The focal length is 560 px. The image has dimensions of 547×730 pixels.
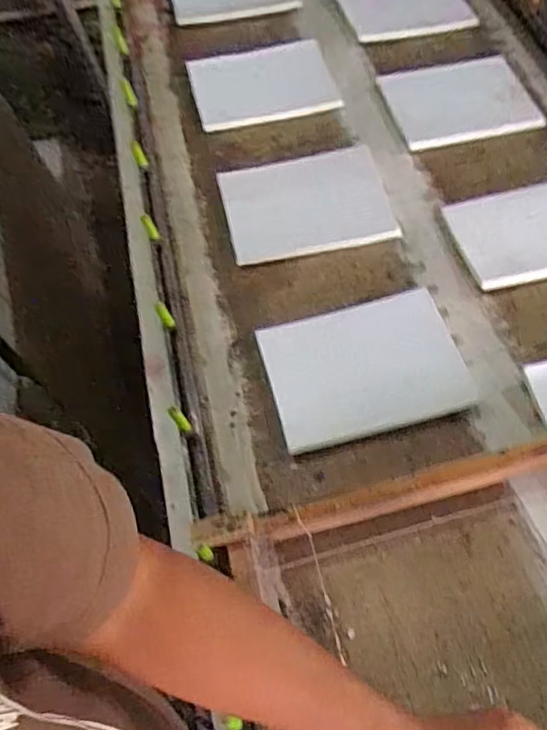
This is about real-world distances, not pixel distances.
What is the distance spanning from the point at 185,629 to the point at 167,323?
547 millimetres

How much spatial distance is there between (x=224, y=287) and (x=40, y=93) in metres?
1.42

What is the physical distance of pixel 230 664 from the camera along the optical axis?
373mm

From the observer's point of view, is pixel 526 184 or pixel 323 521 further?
pixel 526 184

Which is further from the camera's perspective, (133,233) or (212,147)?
(212,147)

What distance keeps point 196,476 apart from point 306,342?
250mm

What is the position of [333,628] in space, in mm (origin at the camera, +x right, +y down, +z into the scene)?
(70, 311, 602)

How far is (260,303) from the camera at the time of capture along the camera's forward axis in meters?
0.93

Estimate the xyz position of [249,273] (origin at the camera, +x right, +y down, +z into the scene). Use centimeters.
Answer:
(-1.9, -12.0, 95.4)

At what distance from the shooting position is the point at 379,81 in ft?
3.76

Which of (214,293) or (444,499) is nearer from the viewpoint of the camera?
(444,499)

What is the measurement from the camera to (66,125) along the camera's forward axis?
7.183 ft

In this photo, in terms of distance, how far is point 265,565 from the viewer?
655mm

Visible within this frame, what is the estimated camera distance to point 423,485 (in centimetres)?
64.3

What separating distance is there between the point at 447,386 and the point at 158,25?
1.03 m

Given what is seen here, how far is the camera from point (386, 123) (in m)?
1.17

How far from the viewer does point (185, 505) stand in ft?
2.41

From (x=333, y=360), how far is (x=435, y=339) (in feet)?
0.49

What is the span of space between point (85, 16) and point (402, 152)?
4.404 feet

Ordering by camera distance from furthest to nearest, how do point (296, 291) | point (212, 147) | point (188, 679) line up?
point (212, 147)
point (296, 291)
point (188, 679)

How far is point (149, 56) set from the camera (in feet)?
4.84

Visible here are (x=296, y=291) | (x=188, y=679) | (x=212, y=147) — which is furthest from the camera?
(x=212, y=147)

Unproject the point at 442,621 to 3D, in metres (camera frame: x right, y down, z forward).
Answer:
(0.193, 0.298, 0.572)
